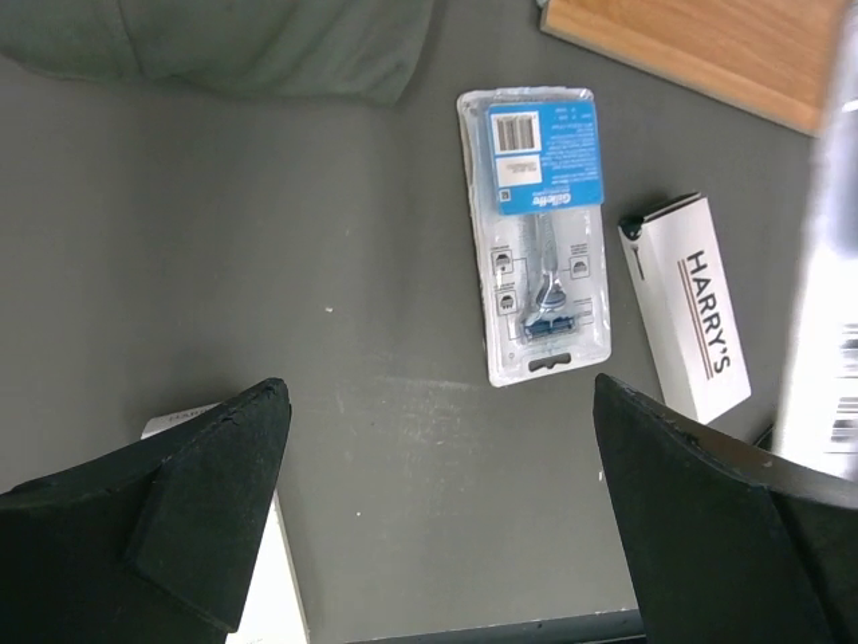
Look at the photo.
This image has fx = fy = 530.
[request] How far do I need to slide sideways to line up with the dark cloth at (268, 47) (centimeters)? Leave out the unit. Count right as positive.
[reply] -7.7
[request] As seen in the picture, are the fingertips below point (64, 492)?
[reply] no
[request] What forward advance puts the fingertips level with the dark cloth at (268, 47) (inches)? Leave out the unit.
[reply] 6.4
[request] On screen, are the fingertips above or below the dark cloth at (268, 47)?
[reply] below
